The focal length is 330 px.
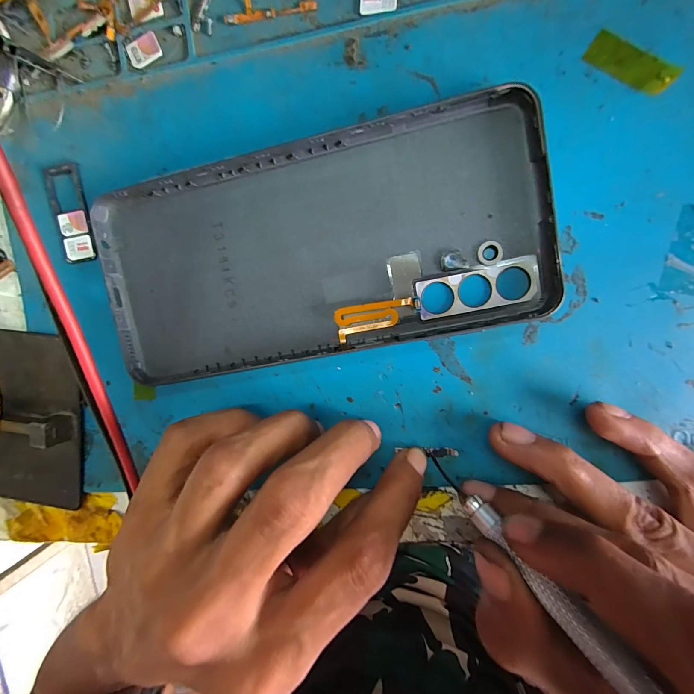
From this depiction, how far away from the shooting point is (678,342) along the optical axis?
0.11 metres

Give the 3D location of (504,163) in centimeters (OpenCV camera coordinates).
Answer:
(5.3, -6.2, 11.0)

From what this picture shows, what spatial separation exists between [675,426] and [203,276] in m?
0.18

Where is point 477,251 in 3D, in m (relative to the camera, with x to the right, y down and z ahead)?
(0.046, -0.033, 0.114)

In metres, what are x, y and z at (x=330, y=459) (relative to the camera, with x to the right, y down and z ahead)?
(-0.005, 0.032, 0.093)

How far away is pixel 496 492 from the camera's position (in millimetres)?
111

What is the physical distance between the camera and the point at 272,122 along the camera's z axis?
120mm

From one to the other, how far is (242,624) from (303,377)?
7.6cm

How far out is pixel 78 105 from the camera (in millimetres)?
129

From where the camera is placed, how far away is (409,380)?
0.12 m

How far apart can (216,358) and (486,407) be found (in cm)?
10.6

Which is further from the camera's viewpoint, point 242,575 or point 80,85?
point 80,85

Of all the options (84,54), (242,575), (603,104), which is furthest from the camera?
(84,54)

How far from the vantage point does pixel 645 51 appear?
0.333 feet

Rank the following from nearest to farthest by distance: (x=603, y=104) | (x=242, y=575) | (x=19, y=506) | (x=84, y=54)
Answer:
(x=242, y=575) → (x=603, y=104) → (x=84, y=54) → (x=19, y=506)

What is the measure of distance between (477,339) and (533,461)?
0.146 feet

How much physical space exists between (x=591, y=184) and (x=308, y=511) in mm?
135

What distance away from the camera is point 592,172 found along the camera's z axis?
4.25 inches

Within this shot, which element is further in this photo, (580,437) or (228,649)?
(580,437)

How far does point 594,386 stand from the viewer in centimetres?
11.5

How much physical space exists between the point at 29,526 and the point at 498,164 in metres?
0.26

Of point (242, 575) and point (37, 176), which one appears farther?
point (37, 176)

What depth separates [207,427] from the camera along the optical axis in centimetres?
10.9
